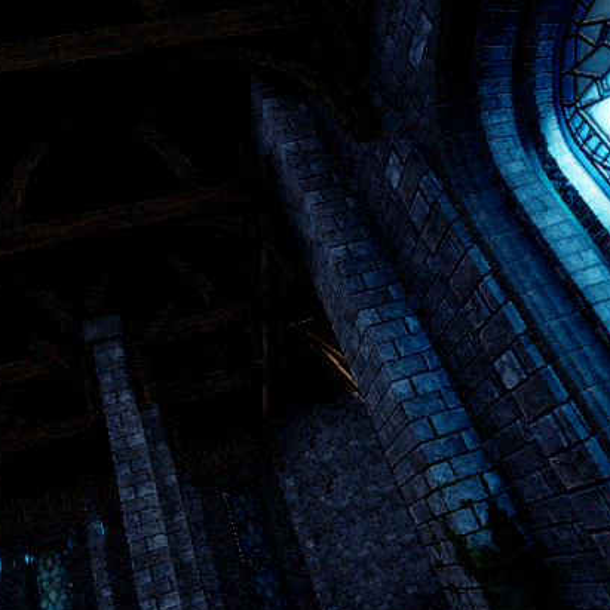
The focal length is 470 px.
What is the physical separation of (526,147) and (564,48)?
523 mm

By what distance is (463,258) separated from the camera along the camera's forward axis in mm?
3522

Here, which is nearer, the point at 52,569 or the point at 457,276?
the point at 457,276

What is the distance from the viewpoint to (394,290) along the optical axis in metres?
4.71

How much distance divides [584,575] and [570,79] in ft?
10.2

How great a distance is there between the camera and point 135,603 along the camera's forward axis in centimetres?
1240

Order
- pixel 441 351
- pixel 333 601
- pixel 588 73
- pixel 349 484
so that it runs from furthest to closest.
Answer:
pixel 349 484
pixel 333 601
pixel 441 351
pixel 588 73

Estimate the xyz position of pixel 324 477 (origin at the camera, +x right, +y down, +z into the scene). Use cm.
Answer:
(61, 562, 1472)

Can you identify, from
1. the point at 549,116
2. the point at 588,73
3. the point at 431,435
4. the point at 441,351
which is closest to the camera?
the point at 588,73

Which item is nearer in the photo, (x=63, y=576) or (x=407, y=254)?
(x=407, y=254)

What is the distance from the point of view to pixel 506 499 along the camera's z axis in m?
3.68

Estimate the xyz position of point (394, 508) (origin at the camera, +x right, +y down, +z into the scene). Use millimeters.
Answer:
(2800, 6477, 14357)

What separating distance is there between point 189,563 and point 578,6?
9913mm

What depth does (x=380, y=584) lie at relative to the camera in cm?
1313

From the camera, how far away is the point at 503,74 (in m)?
3.04

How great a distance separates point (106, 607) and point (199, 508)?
3662 mm

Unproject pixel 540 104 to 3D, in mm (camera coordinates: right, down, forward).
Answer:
(1413, -1171, 3116)

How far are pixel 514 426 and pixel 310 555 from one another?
1199 cm

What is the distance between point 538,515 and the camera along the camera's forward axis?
3387mm

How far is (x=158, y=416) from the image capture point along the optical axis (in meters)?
10.6

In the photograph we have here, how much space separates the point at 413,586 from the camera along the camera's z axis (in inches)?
518

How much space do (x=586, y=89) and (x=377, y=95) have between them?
5.80 ft
